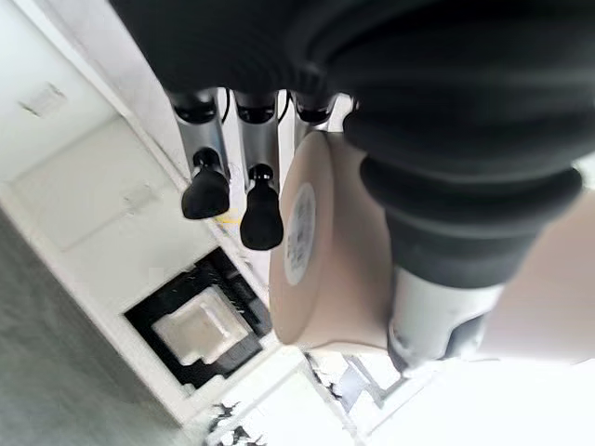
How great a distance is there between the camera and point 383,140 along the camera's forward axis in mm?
60

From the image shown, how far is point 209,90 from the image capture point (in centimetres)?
9.4

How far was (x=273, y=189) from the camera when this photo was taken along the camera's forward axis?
0.389 feet

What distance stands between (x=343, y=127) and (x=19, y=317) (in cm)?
148.3

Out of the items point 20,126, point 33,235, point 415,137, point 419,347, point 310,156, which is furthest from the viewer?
point 33,235

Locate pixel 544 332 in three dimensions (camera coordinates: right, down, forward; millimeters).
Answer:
(84, 32, 101)

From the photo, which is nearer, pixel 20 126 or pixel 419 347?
pixel 419 347

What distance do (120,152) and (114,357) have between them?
3.247ft

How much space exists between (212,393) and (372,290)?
1709 millimetres

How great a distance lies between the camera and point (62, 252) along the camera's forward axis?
1.384 metres

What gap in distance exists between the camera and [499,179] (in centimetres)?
5.4

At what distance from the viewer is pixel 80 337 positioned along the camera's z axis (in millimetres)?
1277

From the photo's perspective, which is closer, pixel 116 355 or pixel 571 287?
pixel 571 287

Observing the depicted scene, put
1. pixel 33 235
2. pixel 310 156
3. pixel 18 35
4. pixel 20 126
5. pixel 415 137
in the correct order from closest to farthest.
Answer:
pixel 415 137
pixel 310 156
pixel 18 35
pixel 20 126
pixel 33 235

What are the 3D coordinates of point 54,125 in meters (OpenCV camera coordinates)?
(-1.058, -0.486, 1.229)

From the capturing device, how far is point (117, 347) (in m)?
1.435

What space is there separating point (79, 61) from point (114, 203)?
63.0 cm

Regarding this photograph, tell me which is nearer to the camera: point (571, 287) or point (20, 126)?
point (571, 287)

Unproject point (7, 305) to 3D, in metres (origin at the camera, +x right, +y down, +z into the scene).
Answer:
(-1.079, 0.238, 1.050)

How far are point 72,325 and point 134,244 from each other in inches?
16.88

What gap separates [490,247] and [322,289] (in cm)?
5.1

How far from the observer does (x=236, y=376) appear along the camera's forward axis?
1543mm

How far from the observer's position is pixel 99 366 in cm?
126.8
